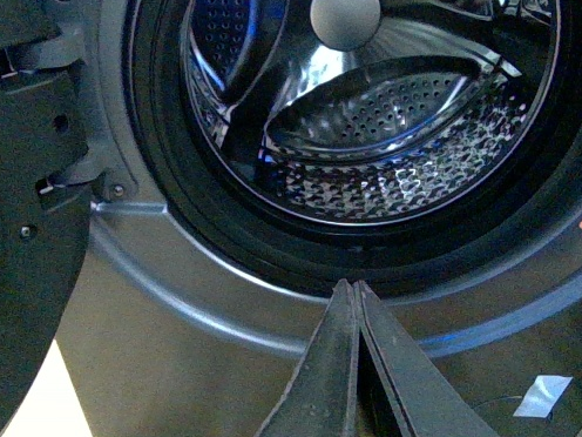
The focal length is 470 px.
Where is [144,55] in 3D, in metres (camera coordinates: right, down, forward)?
(-0.105, -0.116, 0.334)

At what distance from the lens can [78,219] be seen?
1.180ft

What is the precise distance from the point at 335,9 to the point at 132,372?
598 mm

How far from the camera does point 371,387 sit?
0.262 ft

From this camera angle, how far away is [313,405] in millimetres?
65

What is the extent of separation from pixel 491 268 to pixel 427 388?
407 mm

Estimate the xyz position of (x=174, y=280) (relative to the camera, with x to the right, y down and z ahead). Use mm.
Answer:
(-111, 58, 448)

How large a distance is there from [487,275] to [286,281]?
0.190 metres

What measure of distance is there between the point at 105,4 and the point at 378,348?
31.8 centimetres

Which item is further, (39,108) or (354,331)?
(39,108)

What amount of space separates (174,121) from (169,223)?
9.0 cm

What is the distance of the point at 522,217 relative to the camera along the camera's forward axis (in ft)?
1.367

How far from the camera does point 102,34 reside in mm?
321

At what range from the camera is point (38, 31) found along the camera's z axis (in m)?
0.286

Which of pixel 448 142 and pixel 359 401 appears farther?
pixel 448 142

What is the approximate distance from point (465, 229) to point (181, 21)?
0.322m

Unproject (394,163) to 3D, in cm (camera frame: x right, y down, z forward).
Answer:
(17.9, -9.4, 80.3)

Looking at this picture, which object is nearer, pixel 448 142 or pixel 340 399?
pixel 340 399

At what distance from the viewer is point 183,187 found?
0.404m

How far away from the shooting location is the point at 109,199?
15.76 inches

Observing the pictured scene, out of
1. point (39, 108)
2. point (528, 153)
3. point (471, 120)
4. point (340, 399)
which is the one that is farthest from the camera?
point (471, 120)

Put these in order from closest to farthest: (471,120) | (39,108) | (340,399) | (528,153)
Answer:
(340,399), (39,108), (528,153), (471,120)

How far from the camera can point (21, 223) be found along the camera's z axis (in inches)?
12.11
